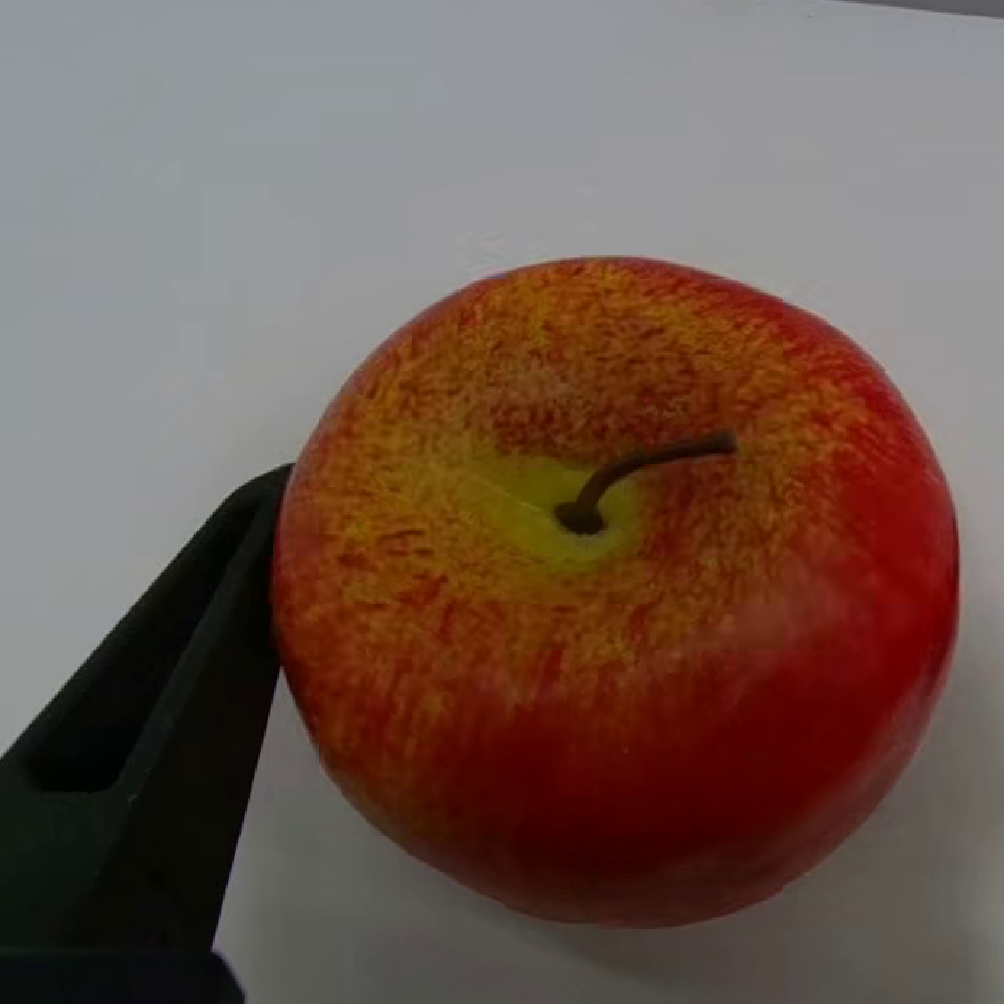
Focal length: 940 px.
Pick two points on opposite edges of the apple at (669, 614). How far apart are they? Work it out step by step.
Actual size: about 7.1 cm
Edges: (309, 441), (921, 735)
Size in pixels = sqrt((921 - 309)^2 + (735 - 441)^2) = 679 px
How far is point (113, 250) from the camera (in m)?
0.213
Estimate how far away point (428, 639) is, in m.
0.086
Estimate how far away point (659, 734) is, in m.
0.080
